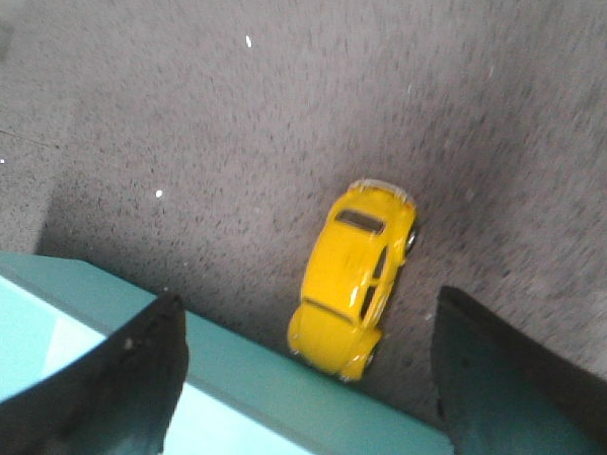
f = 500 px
Q: I need to know if the spot at pixel column 525, row 412 is closer than 40 mm to the camera.
A: No.
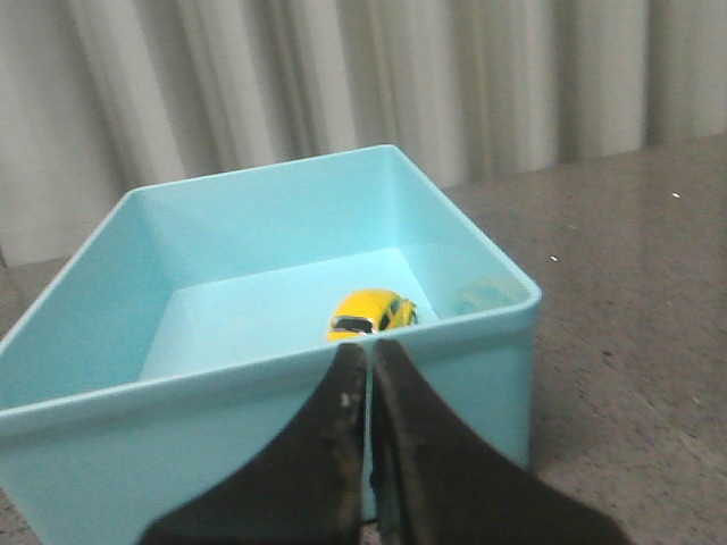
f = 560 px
Q: I need to know if the spot at pixel column 215, row 463 is closer than 200 mm to the camera.
A: No.
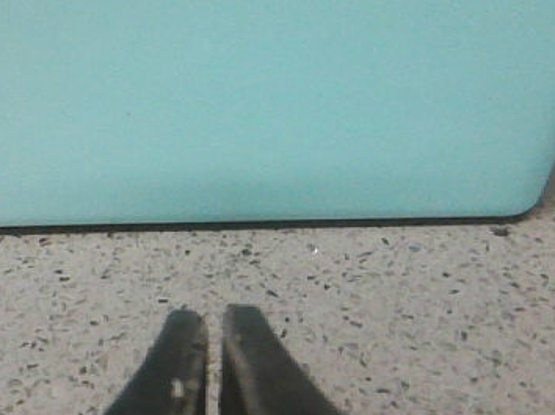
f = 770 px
Q: I need to know if the spot at pixel column 493, row 96 is closer than 100 mm to the camera.
A: No.
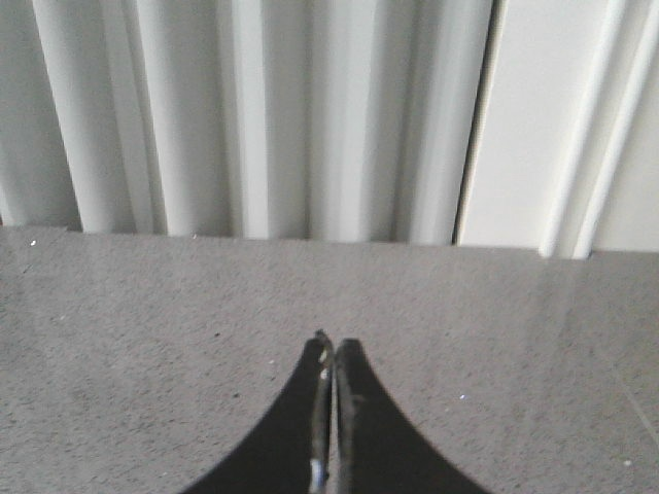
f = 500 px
Q: I need to know if the spot at pixel column 325, row 155 is closer than 400 mm to the camera.
A: No.
